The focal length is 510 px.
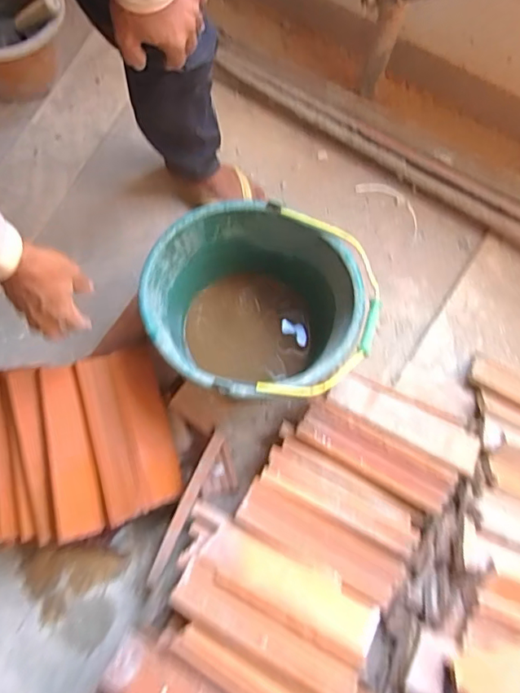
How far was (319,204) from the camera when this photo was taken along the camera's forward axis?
3.279ft

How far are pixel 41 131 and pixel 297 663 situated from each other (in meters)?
1.016

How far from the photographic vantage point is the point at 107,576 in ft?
2.652

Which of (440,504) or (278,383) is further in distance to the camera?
(440,504)

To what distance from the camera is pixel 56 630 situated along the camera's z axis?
31.16 inches

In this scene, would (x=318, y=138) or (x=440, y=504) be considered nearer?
(x=440, y=504)

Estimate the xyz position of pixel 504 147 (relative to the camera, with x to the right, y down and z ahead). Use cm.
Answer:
(49.2, -40.6, 103.1)

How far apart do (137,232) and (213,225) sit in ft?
0.868

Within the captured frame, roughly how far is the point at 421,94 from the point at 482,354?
0.589 meters

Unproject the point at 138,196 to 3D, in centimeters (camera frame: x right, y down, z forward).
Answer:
(-24.3, -30.1, 98.9)

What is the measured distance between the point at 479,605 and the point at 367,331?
0.334 metres

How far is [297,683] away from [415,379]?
0.494m

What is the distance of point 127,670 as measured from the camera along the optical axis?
0.633 m

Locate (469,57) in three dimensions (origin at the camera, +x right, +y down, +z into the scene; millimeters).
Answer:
(389, -541, 933)

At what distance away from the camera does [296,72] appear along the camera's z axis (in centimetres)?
111.8

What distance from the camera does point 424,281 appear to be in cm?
96.5

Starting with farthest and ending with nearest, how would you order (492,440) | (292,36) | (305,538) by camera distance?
(292,36)
(492,440)
(305,538)

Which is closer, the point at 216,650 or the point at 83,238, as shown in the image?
the point at 216,650

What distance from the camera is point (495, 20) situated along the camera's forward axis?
871 millimetres

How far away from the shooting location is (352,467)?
794 millimetres

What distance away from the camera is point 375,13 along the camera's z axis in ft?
2.846

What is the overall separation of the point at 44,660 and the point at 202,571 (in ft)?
1.012

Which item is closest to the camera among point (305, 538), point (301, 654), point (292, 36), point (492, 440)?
point (301, 654)
